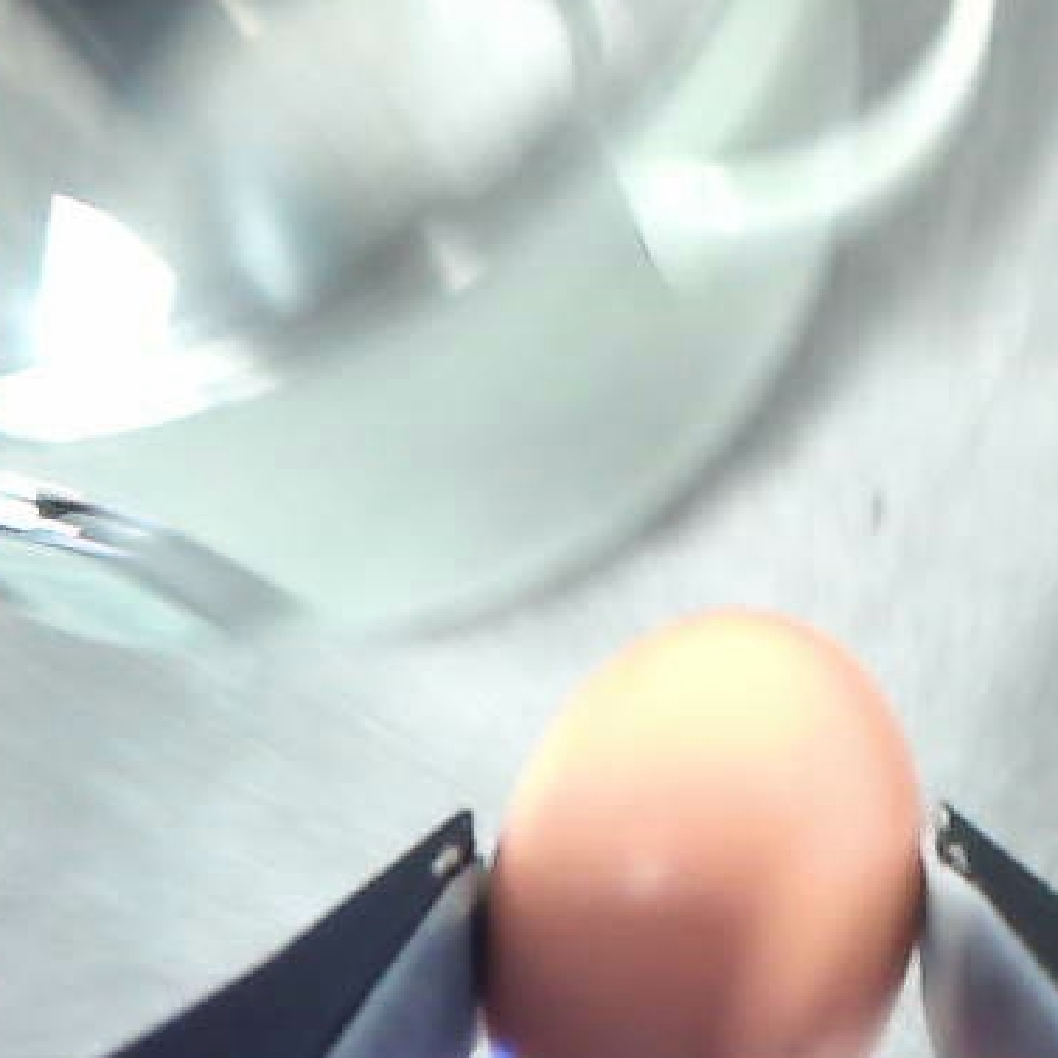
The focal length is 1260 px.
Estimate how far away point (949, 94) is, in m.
0.18
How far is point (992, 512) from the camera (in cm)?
29.6
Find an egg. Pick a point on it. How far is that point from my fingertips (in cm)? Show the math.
Where the fingertips would meet: pixel (700, 843), depth ~ 13.4 cm
Egg: pixel (708, 891), depth ~ 10.7 cm
Ahead = object depth - fingertip depth = 10.7 - 13.4 = -2.7 cm
Right of the fingertips ~ 0.1 cm
Down from the fingertips ~ -0.1 cm
Straight-line distance = sqrt(ahead**2 + right**2 + down**2) = sqrt((-2.7)**2 + 0.1**2 + (-0.1)**2) = 2.7 cm
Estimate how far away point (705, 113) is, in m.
0.19
